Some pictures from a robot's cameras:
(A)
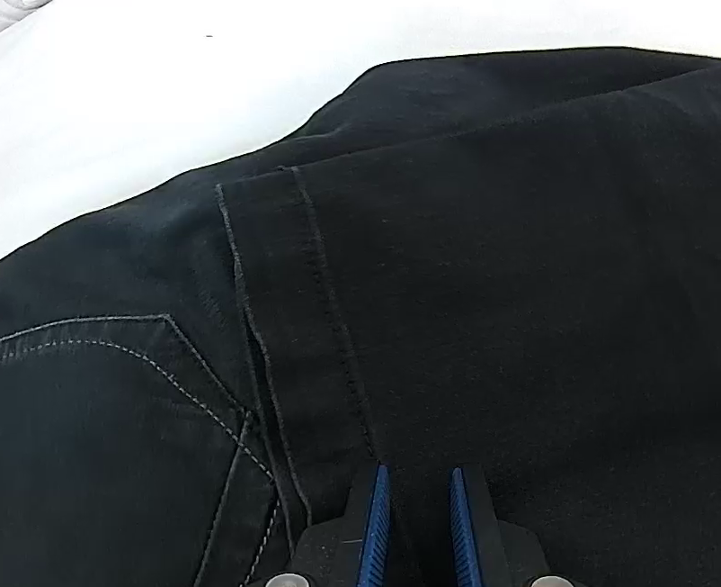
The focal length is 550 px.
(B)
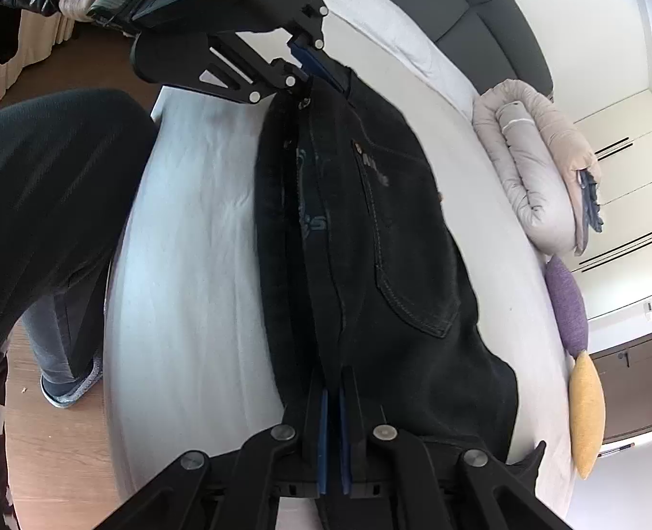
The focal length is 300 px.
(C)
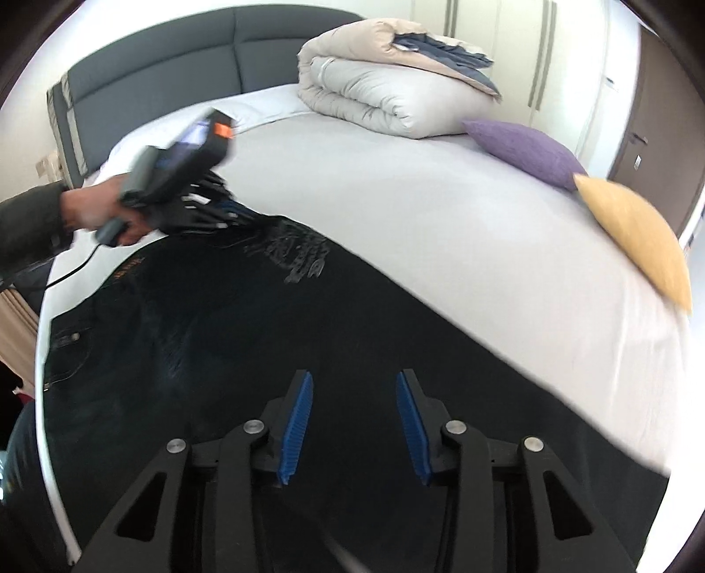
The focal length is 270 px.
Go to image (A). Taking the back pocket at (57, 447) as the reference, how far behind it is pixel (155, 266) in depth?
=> 1.0 in.
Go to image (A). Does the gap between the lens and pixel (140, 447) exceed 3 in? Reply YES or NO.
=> YES.
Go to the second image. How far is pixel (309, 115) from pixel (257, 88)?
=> 1.4 in.
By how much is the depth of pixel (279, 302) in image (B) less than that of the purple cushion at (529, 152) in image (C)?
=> 16.3 in.
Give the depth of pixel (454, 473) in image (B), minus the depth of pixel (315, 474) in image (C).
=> -3.7 in.
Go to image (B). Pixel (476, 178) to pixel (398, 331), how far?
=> 24.0 in.
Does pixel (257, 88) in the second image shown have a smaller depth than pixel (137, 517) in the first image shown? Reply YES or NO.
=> NO.
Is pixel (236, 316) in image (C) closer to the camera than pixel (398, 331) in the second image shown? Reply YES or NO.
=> NO.
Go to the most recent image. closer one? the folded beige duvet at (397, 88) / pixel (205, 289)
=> Pixel (205, 289).
